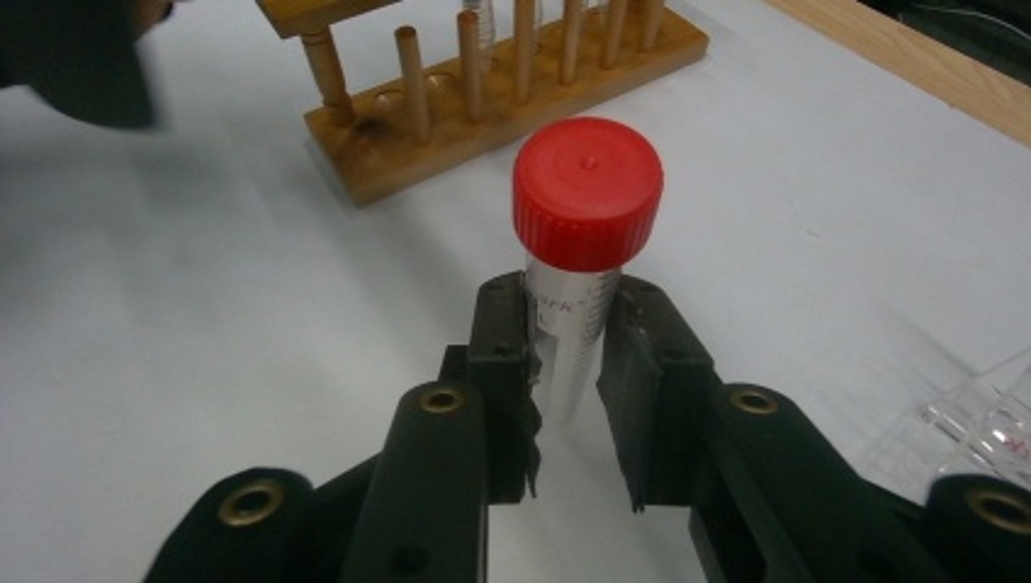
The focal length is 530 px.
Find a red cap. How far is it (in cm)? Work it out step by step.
Location: (589, 166)
Opposite edges: (588, 117), (588, 270)
Apparent size = 270 - 117 = 153 px
Actual size ≈ 1.8 cm
Depth = focal length · actual size / apparent size = 530 · 1.8 / 153 = 6.2 cm
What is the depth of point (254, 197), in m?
0.271
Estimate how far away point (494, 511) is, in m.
0.187
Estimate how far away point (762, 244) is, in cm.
25.4
